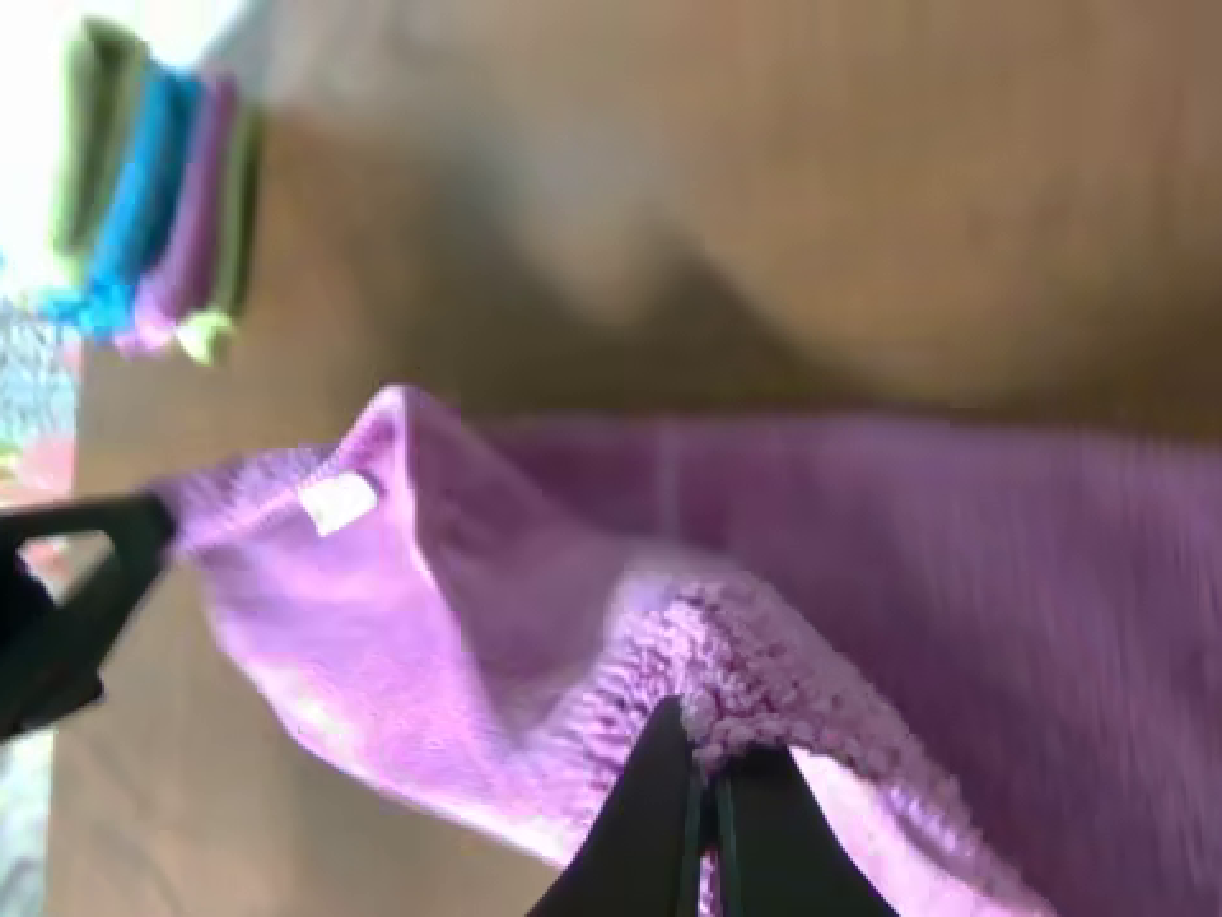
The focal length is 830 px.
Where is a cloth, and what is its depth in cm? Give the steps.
Position in the image: (176, 289)
Edge pixels: (151, 352), (236, 107)
Apparent size = √((236 − 151)² + (352 − 107)²) = 259 px
Physical size ≈ 16.2 cm
Depth = focal length × physical size ÷ apparent size = 830 × 16.2 ÷ 259 = 51.9 cm
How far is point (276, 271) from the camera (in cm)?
46.1
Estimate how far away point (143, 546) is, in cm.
22.9
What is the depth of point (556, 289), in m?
0.29
